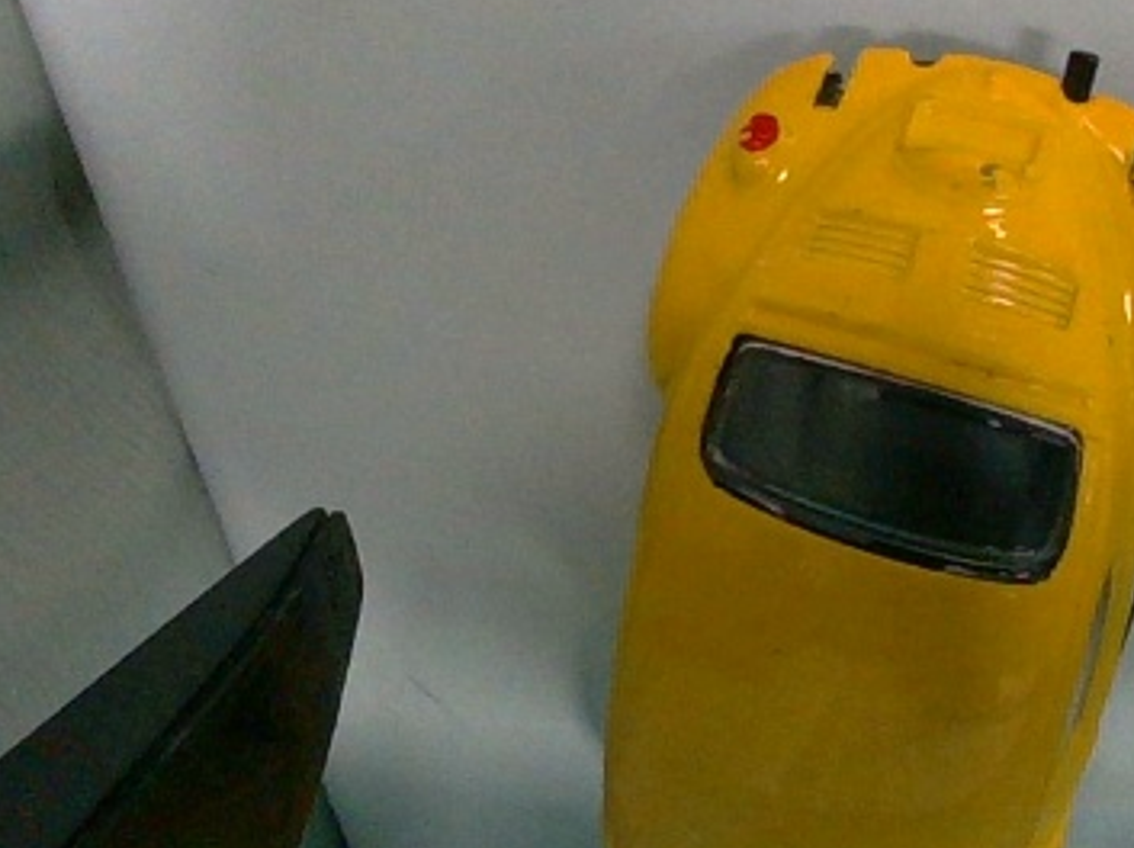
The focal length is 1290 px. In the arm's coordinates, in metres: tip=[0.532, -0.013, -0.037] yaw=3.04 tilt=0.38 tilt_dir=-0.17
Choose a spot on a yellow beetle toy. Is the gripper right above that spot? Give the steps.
Yellow beetle toy: pixel (917, 525)
Where the gripper would land: (849, 519)
Offset right in the image ≈ 0.007 m
Offset up in the image ≈ 0.011 m
Image right, in the arm's axes = (cos(yaw), sin(yaw)) = (cos(3.04), sin(3.04)) = (-0.995, 0.101)
Image up, in the arm's axes = (-sin(yaw), cos(yaw)) = (-0.101, -0.995)
Move = offset right × image right + offset up × image up = 0.007 × (-0.995, 0.101) + 0.011 × (-0.101, -0.995) = (-0.008, -0.010) m
New position = tip + move = (0.532, -0.013) + (-0.008, -0.010) = (0.524, -0.023) m
Distance to move = √((-0.008)² + (-0.010)²) = 0.013 m
Lined up (within 0.02 m)? 0.013 < 0.02, so yes
